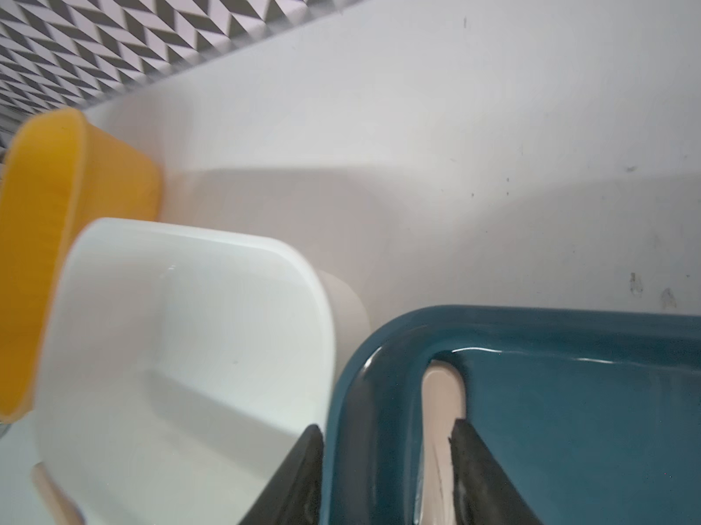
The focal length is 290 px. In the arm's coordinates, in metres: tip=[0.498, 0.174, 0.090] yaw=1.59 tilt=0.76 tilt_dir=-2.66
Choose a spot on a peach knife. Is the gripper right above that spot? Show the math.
Peach knife: pixel (441, 399)
Where the gripper would land: (410, 403)
Gap right in the picture ≈ 0.014 m
Gap up in the picture ≈ 0.003 m
Picture right, in the arm's axes = (cos(yaw), sin(yaw)) = (cos(1.59), sin(1.59)) = (-0.019, 1.000)
Picture up, in the arm's axes = (-sin(yaw), cos(yaw)) = (-1.000, -0.019)
Move = gap right × picture right + gap up × picture up = 0.014 × (-0.019, 1.000) + 0.003 × (-1.000, -0.019) = (-0.003, 0.014) m
Goal = tip + move = (0.498, 0.174) + (-0.003, 0.014) = (0.495, 0.188) m
Length of the move = √((-0.003)² + 0.014²) = 0.014 m
Lined up (within 0.02 m)? 0.014 < 0.02, so yes
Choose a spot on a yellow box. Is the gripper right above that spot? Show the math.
Yellow box: pixel (40, 249)
Where the gripper would land: (410, 403)
Gap right in the picture ≈ -0.413 m
Gap up in the picture ≈ 0.113 m
Picture right, in the arm's axes = (cos(yaw), sin(yaw)) = (cos(1.59), sin(1.59)) = (-0.019, 1.000)
Picture up, in the arm's axes = (-sin(yaw), cos(yaw)) = (-1.000, -0.019)
Move = gap right × picture right + gap up × picture up = -0.413 × (-0.019, 1.000) + 0.113 × (-1.000, -0.019) = (-0.105, -0.415) m
Goal = tip + move = (0.498, 0.174) + (-0.105, -0.415) = (0.393, -0.241) m
Length of the move = √((-0.105)² + (-0.415)²) = 0.428 m
Lined up (within 0.02 m)? 0.428 ≥ 0.02, so no
